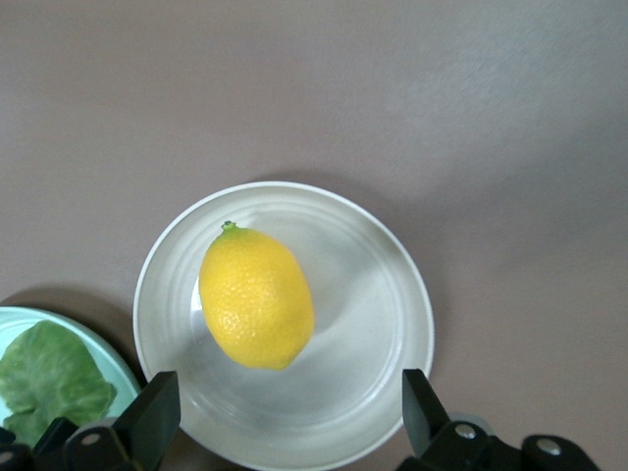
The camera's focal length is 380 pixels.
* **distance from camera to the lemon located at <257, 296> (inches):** 8.2
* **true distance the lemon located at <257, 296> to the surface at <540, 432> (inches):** 8.5
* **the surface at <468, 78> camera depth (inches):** 9.2
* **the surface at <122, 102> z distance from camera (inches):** 10.4
